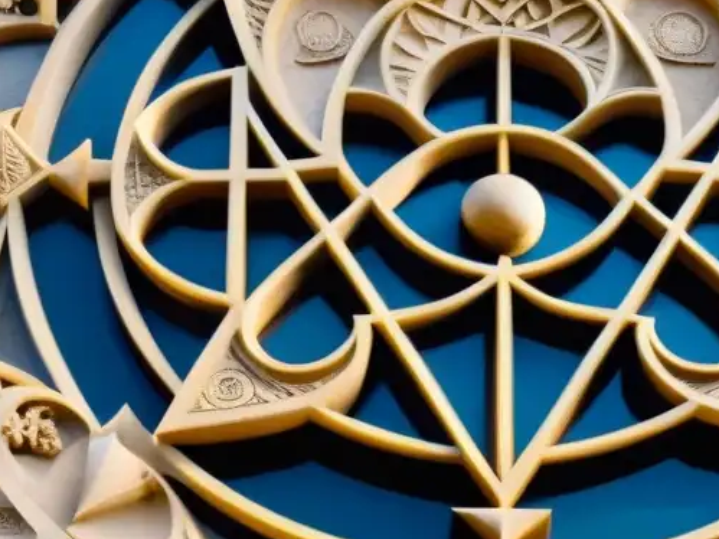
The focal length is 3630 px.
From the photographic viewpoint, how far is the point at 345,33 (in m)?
13.3

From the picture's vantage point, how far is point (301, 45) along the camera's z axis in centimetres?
1331

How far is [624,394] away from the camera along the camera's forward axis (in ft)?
41.4

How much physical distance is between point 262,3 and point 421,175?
0.94 meters

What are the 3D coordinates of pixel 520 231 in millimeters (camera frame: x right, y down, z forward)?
(566, -134, 12715)

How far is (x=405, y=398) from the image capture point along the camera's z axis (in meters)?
12.6

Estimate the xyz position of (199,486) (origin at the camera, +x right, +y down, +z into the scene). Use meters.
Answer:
(-0.54, 0.73, 12.35)

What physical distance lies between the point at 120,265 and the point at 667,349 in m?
1.95

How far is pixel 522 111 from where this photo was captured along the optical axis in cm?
1325

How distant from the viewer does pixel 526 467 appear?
12.3 meters

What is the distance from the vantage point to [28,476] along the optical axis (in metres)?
12.3

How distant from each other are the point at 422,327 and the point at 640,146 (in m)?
1.11

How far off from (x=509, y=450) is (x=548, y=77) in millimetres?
1630

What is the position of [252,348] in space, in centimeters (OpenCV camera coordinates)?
(-37, 27, 1254)

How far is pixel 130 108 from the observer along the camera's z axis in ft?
42.9

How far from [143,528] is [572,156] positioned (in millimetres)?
2078

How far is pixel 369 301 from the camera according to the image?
12.7 m

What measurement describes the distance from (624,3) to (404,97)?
923 millimetres
